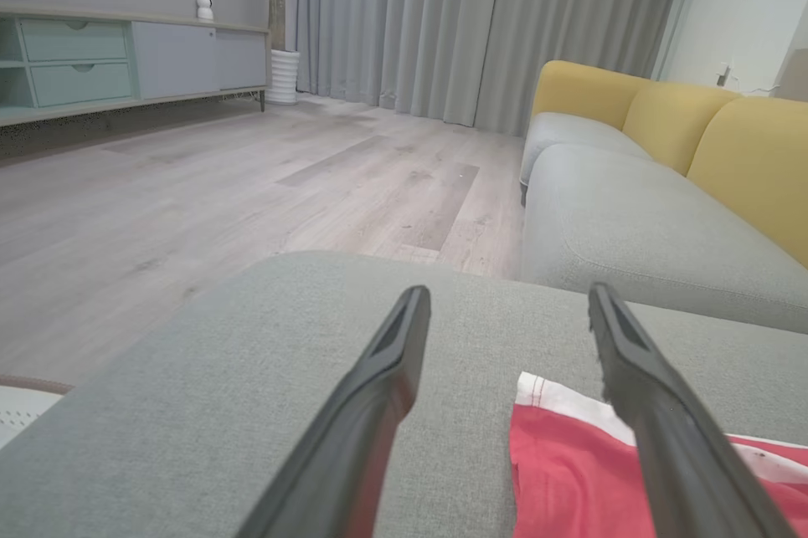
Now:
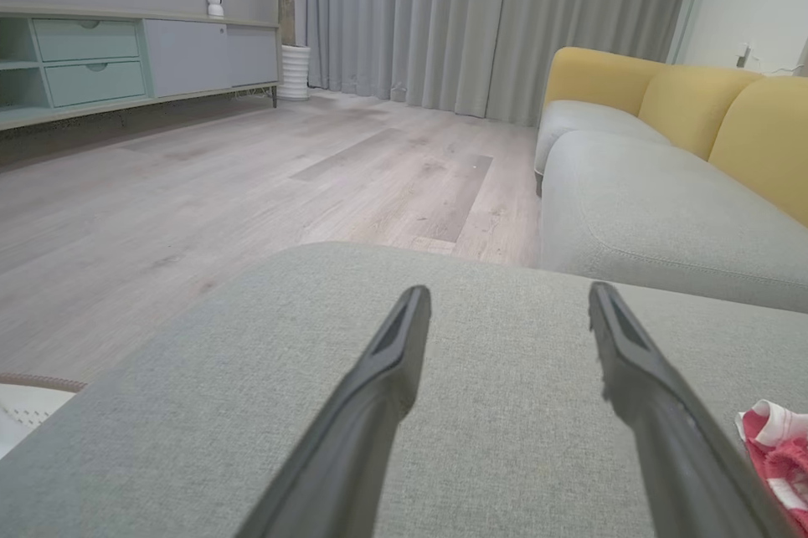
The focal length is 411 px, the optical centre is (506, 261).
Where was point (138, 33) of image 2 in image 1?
[126, 35]
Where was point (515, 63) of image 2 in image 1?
[504, 74]
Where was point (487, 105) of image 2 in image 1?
[476, 114]
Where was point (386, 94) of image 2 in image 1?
[375, 101]
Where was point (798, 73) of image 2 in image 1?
[774, 93]
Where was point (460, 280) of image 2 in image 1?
[436, 290]
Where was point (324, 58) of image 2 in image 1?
[313, 64]
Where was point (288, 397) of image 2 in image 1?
[269, 398]
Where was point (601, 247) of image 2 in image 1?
[576, 259]
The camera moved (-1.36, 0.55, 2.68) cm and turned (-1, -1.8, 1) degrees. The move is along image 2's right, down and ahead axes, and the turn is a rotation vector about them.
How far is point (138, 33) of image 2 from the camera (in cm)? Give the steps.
In image 1: (126, 35)
Lens distortion: too large to triangulate
Estimated depth ≈ 160.6 cm
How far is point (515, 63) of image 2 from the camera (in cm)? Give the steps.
In image 1: (504, 74)
Lens distortion: small
Without the rotation = (504, 74) rotated by (1, 1.8, -1) degrees = (514, 65)
Parallax in y = 65 - 63 = 2 px, too small to triangulate
Estimated depth ≈ 351.2 cm
